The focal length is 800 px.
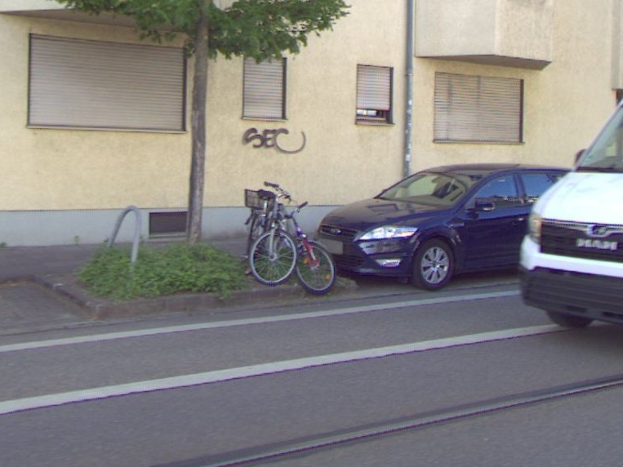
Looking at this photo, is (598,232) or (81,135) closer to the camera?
(598,232)

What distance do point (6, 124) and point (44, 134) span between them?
1.84 feet

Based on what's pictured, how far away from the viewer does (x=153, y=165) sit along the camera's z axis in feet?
40.0

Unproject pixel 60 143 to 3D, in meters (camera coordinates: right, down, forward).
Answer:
(-3.62, -1.24, 11.24)

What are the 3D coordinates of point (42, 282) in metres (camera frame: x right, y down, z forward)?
(-3.09, 0.55, 9.03)

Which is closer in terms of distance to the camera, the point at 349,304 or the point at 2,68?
the point at 349,304

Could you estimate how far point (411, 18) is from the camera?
1514 cm

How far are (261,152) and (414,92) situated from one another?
363 centimetres

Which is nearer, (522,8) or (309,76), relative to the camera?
(309,76)

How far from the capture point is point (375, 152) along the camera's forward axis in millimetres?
14917

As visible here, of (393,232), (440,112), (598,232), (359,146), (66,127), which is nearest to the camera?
(598,232)

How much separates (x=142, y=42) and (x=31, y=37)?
174cm

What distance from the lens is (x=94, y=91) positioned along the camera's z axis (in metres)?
11.5

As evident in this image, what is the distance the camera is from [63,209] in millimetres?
11361

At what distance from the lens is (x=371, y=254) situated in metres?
10.0

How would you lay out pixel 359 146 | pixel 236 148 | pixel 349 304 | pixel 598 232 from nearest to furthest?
1. pixel 598 232
2. pixel 349 304
3. pixel 236 148
4. pixel 359 146

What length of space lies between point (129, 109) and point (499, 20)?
7288 millimetres

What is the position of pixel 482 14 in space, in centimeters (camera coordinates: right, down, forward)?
(310, -388, 1498)

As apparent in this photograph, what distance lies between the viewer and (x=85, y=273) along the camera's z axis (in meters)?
8.77

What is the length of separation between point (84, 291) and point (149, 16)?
9.53ft

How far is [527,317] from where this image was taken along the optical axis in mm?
8151

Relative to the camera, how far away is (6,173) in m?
10.8

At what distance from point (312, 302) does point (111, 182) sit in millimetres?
4278
